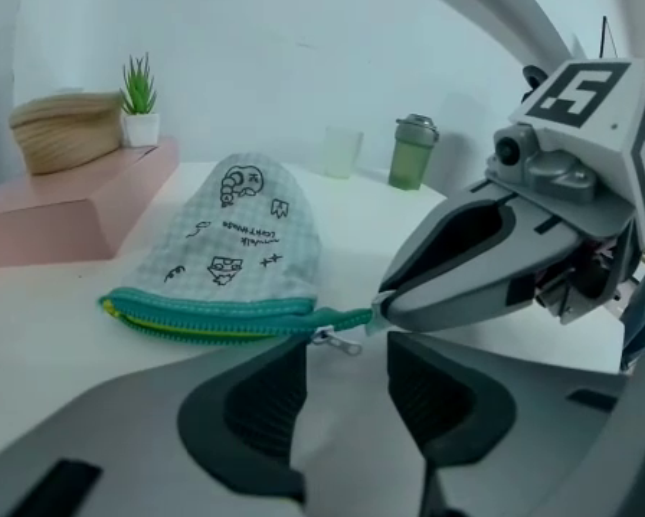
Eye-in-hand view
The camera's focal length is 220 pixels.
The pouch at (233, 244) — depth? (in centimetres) about 16.7 cm
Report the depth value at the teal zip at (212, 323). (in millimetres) about 110 mm
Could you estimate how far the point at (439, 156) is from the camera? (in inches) about 25.6 in
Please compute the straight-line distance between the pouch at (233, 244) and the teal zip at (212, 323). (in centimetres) about 7.4 cm
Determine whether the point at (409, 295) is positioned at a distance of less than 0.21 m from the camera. yep
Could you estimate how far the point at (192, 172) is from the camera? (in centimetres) about 35.5 cm
